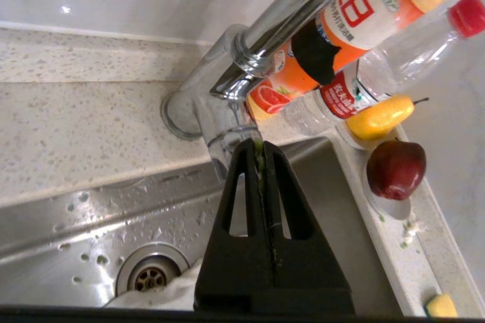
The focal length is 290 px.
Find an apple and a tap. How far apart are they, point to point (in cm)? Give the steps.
Apple: pixel (396, 162), depth ~ 39.7 cm
Tap: pixel (232, 59), depth ~ 19.3 cm
Offset across the image ~ 23.7 cm
Depth offset = 39.7 - 19.3 = 20.4 cm
Total distance = sqrt(offset across the image**2 + depth offset**2) = sqrt(23.7**2 + 20.4**2) = 31.3 cm
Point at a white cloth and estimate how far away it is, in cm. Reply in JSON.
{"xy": [173, 296], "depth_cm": 39.9}
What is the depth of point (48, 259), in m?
0.347
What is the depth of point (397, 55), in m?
0.278
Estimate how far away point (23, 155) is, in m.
0.198
